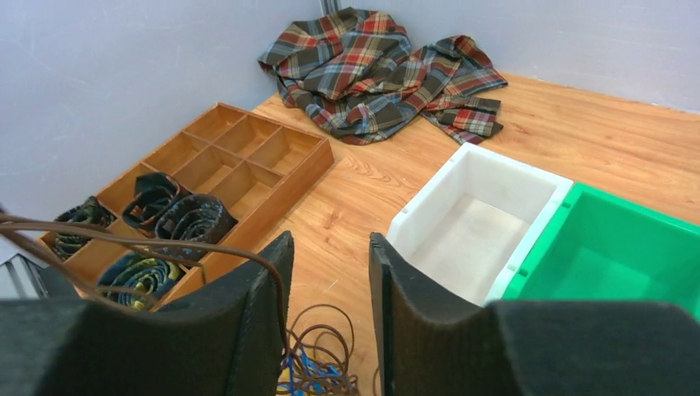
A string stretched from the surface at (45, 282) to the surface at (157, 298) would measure 26.6 cm.
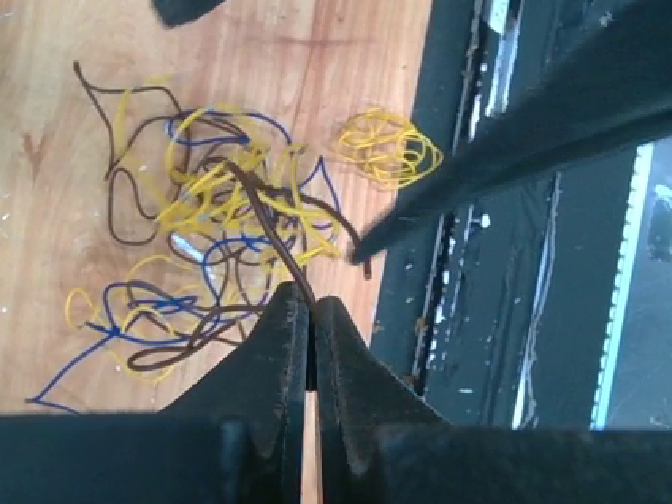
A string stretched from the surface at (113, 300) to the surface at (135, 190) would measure 6.0 cm.
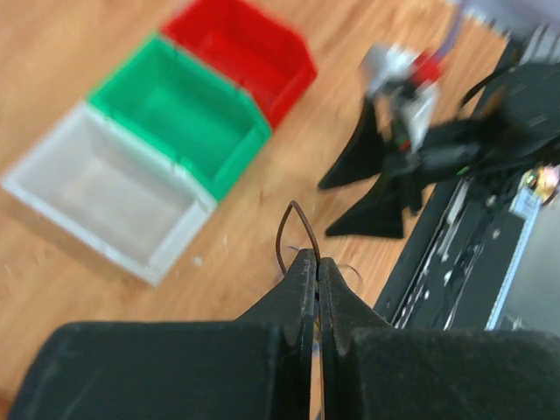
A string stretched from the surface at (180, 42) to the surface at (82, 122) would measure 15.2 cm.
